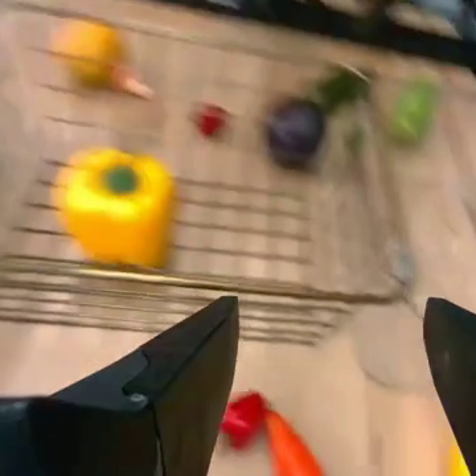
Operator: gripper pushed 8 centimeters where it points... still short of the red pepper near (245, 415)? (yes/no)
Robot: Yes
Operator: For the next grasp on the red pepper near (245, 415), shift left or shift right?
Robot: Left
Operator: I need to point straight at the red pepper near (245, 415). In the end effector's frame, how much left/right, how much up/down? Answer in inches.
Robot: Left 1.6 inches and down 5.2 inches
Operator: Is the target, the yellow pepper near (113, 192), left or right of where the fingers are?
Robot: Left
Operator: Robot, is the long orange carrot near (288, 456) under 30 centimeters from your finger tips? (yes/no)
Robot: Yes
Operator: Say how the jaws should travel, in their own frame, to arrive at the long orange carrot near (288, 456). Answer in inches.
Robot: Left 0.6 inches, down 6.0 inches and forward 4.0 inches
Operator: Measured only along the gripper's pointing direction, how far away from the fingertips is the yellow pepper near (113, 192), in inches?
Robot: 6.9 inches
